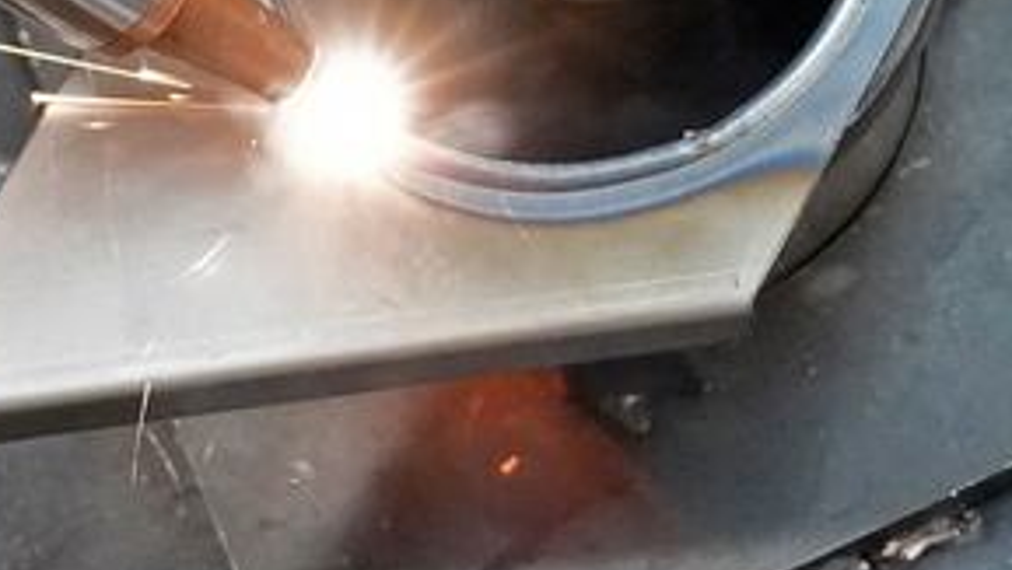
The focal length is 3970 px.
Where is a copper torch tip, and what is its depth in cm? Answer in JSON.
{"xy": [236, 36], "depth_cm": 66.7}
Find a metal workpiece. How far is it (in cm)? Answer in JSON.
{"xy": [488, 57], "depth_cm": 74.3}
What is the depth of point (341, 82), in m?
0.70
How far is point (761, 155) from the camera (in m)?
0.66
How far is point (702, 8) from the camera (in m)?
0.74
